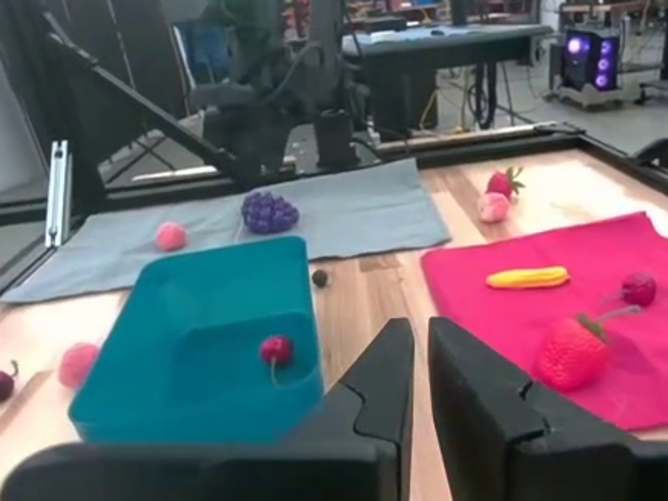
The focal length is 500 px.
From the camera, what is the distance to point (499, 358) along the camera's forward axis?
81mm

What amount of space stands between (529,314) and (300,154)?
0.521m

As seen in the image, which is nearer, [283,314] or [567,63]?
[283,314]

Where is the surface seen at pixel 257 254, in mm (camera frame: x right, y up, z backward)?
(-60, -3, -405)

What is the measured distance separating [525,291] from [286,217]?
0.932 feet

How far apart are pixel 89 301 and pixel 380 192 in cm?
35.1

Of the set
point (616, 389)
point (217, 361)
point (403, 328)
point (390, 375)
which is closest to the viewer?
point (390, 375)

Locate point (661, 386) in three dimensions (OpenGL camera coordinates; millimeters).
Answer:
(192, -80, -278)

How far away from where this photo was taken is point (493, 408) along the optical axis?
0.064 meters

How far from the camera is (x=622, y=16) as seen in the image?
418.5cm

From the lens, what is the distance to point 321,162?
731mm

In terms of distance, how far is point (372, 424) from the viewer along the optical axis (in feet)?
0.200

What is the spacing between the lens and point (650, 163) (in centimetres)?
58.0

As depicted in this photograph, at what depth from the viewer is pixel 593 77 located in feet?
12.801

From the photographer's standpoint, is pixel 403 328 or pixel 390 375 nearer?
pixel 390 375

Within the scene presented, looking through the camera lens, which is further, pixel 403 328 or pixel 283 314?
pixel 283 314

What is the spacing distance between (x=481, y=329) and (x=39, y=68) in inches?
24.97

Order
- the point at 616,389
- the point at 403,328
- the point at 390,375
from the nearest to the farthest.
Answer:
the point at 390,375 < the point at 403,328 < the point at 616,389

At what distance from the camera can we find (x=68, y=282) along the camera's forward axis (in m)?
0.533

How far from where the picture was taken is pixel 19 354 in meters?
0.429

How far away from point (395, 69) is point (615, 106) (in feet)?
12.279

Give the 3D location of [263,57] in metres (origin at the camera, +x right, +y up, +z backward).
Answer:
(-0.075, 0.208, -0.545)
